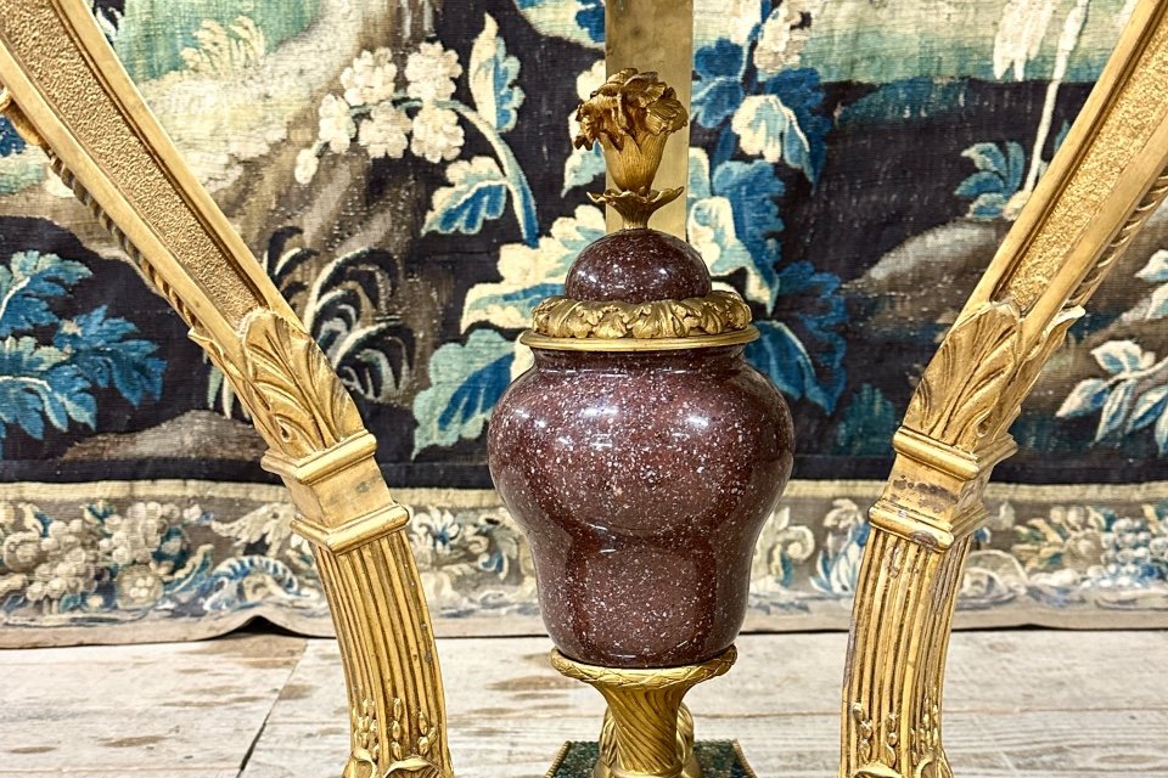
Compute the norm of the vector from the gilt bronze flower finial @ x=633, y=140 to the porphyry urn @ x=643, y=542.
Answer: The direct distance between the gilt bronze flower finial @ x=633, y=140 and the porphyry urn @ x=643, y=542 works out to 21.3 cm.
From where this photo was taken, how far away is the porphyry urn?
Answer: From the viewpoint of this photo, the porphyry urn is 118.0 cm away.
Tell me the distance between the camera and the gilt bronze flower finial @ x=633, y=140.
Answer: Relative to the camera, the gilt bronze flower finial @ x=633, y=140 sits at a depth of 120.3 cm.
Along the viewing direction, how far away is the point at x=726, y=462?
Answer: The camera is separated from the point at x=726, y=462 by 117.1 cm.
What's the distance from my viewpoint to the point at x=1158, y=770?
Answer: The point at x=1158, y=770 lies at roughly 170.7 cm from the camera.
